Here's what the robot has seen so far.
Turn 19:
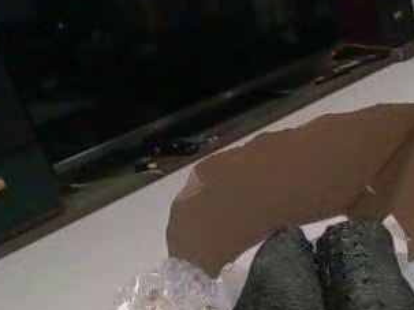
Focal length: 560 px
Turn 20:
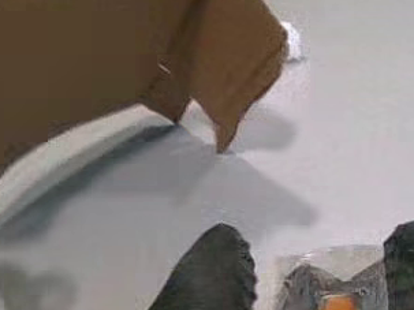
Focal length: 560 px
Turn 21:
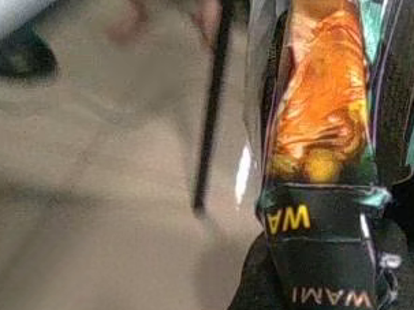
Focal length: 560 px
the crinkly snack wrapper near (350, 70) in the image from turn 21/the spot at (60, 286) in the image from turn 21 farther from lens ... the spot at (60, 286) in the image from turn 21
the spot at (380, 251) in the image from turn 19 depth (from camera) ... 7.9 centimeters
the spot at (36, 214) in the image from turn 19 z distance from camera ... 103.7 centimeters
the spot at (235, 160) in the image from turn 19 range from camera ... 27.2 centimeters
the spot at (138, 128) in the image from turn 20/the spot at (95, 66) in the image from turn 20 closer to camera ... the spot at (95, 66) in the image from turn 20
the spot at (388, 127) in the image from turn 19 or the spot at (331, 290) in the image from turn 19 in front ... the spot at (331, 290) in the image from turn 19
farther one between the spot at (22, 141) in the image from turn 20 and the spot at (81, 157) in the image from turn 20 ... the spot at (81, 157) in the image from turn 20
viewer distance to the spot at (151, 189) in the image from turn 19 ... 68.5 centimeters
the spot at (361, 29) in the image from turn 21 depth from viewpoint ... 8.1 centimeters
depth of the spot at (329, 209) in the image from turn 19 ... 35.5 centimeters
